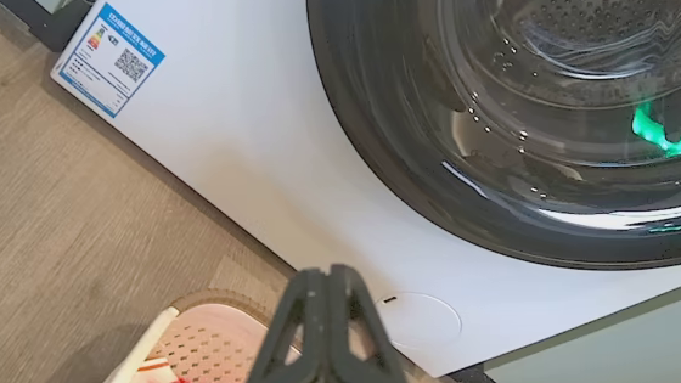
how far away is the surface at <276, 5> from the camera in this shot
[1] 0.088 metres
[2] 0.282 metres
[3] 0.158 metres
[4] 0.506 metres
[4]

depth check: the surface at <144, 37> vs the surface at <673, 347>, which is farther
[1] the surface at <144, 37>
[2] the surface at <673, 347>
[2]

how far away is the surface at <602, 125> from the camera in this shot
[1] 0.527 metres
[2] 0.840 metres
[1]

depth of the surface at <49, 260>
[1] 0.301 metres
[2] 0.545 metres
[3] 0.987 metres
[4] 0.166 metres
[2]

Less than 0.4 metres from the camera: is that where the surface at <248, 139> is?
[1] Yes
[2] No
[2]

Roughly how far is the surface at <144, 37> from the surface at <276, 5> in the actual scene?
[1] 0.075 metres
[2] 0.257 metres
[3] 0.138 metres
[3]

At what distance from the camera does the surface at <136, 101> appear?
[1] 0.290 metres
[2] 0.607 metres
[2]

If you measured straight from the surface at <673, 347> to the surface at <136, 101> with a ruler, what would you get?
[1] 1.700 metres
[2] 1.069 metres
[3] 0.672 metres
[3]

